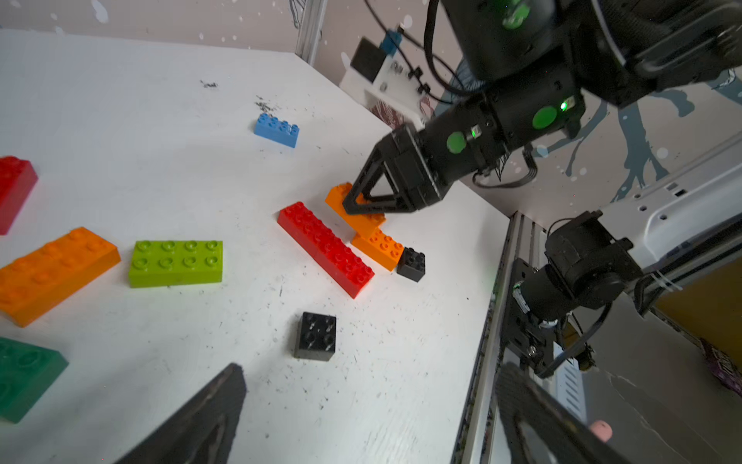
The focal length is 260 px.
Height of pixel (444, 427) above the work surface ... 0.0 cm.
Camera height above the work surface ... 24.0 cm.
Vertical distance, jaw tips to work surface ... 14.6 cm.
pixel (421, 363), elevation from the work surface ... 0.0 cm.
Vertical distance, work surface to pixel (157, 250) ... 2.0 cm.
